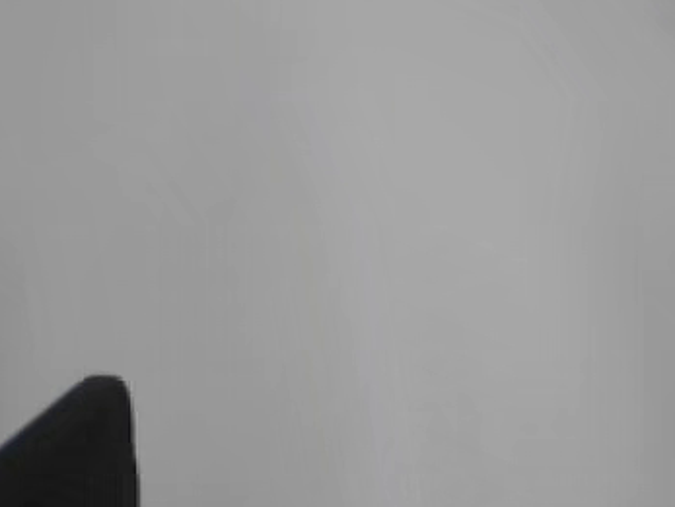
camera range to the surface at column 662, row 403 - 38 cm
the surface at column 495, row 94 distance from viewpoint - 49 cm
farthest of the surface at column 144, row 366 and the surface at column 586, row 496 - the surface at column 144, row 366
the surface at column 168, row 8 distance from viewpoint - 56 cm
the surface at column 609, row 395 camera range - 38 cm
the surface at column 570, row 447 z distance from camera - 37 cm
